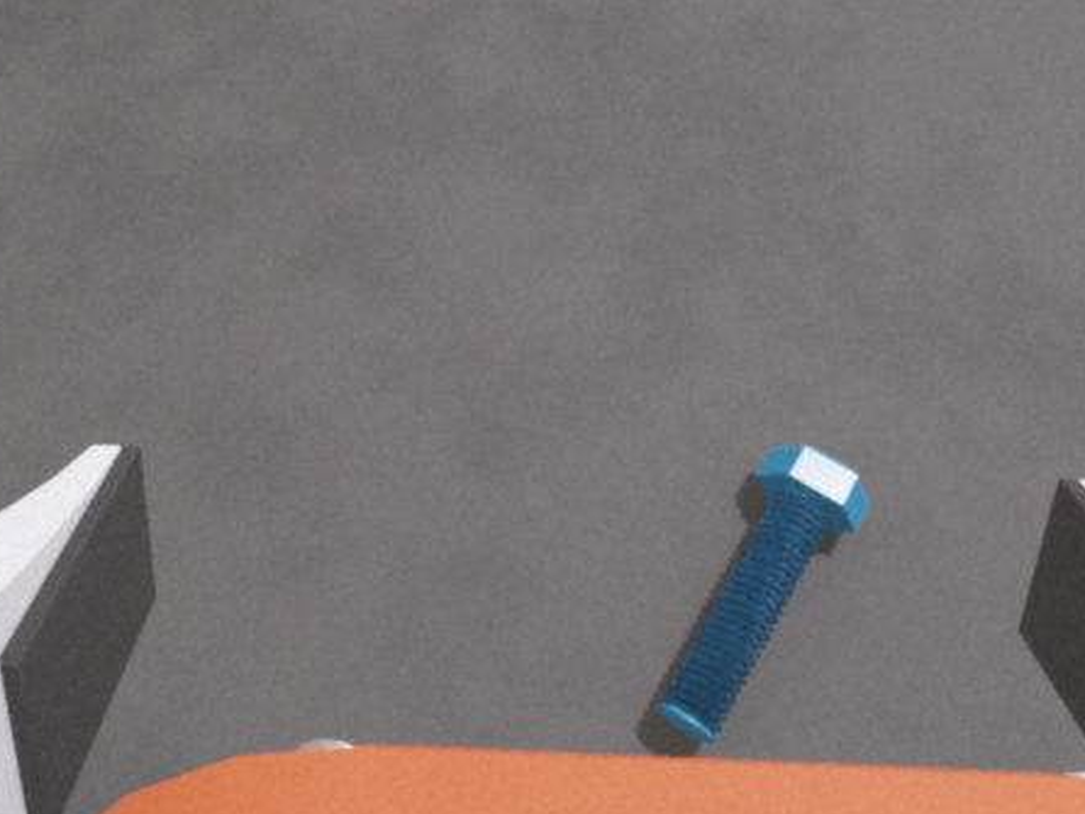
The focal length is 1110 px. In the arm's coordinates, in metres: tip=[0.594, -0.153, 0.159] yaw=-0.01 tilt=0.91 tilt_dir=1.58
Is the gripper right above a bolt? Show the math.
Bolt: at (761, 583)
Going straight down, the gripper lands at: (545, 716)
Error right in the picture ≈ 0.041 m
Error up in the picture ≈ 0.023 m
Picture right, in the arm's axes = (cos(yaw), sin(yaw)) = (cos(-0.01), sin(-0.01)) = (1.000, -0.010)
Picture up, in the arm's axes = (-sin(yaw), cos(yaw)) = (0.010, 1.000)
Move = error right × picture right + error up × picture up = 0.041 × (1.000, -0.010) + 0.023 × (0.010, 1.000) = (0.041, 0.023) m
New position = tip + move = (0.594, -0.153) + (0.041, 0.023) = (0.635, -0.130) m
Length of the move = √(0.041² + 0.023²) = 0.047 m
Lined up (within 0.02 m)? 0.047 ≥ 0.02, so no
